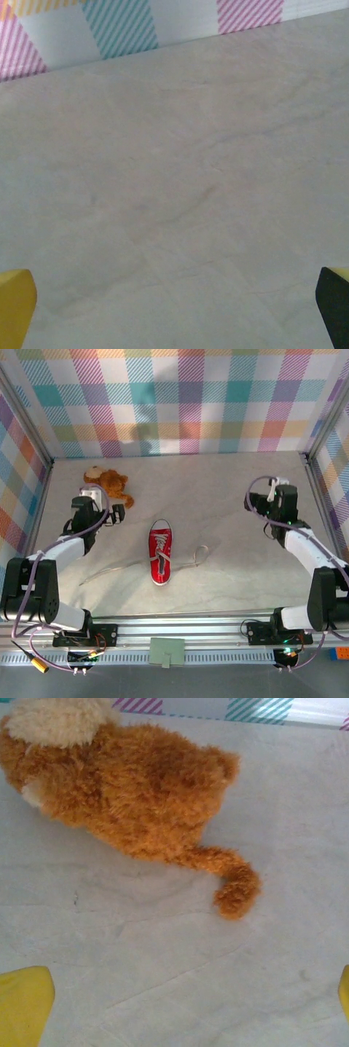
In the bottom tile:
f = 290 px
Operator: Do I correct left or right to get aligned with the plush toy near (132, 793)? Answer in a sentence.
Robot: Relative to the gripper, the plush toy near (132, 793) is on the left.
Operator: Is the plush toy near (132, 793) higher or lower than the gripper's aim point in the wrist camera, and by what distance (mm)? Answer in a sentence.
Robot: The tool-frame vertical offset from the gripper line to the plush toy near (132, 793) comes out to 39 millimeters up.
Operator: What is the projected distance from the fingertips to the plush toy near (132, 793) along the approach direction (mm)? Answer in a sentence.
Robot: The remaining forward travel before the fingers are even with the plush toy near (132, 793) is 117 millimeters.
